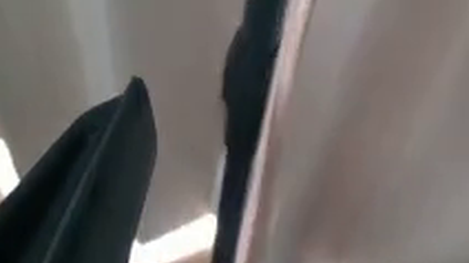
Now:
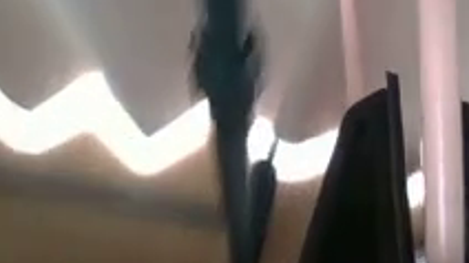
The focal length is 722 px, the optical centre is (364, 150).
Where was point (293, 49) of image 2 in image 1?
[300, 167]
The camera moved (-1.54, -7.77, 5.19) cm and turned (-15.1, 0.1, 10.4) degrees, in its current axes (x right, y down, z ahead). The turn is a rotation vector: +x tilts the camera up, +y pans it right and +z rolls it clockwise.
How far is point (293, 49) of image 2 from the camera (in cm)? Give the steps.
In image 1: (300, 167)
Lens distortion: small
Corrected for the turn = (300, 167) rotated by (15.1, -0.1, -10.4) degrees = (284, -14)
Disparity in y = -14 - 49 = -63 px
Pixels from centre = -14 - 150 = -164 px
Depth = (focal length * move down - pixels from centre * move ahead) / disparity = (722 * (-7.77) - (-164) * 5.19) / (-63) = (-5609.94 - (-851.16)) / (-63) = -4758.78 / (-63) = 75.5 cm
